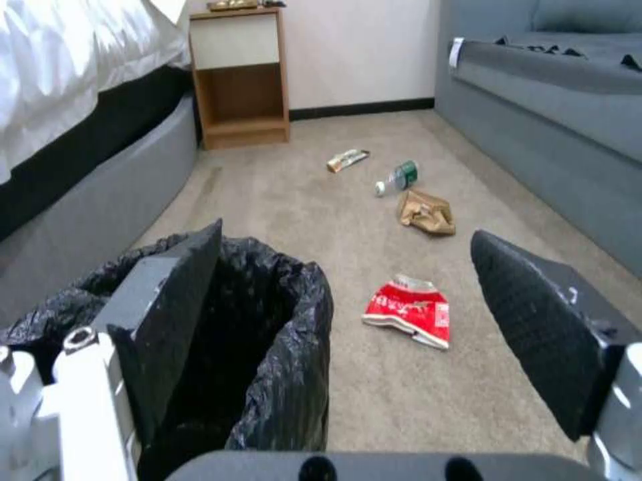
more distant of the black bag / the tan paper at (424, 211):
the tan paper
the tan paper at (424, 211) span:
15.6 cm
